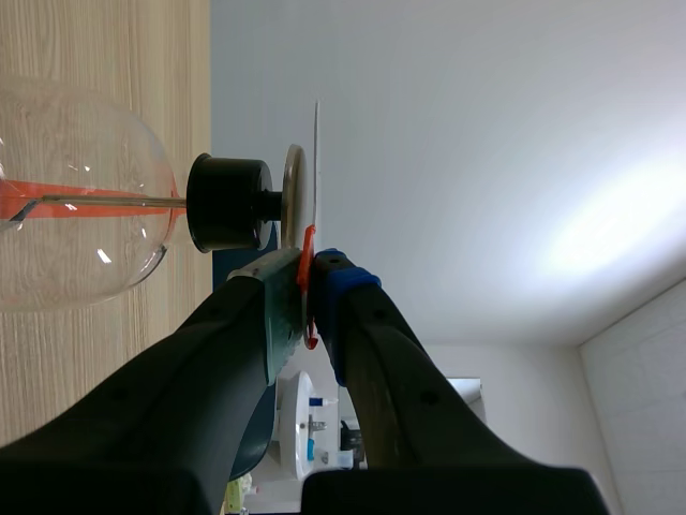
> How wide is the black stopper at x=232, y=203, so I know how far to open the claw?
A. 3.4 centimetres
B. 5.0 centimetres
A
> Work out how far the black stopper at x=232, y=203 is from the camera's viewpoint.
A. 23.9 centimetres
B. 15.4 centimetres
B
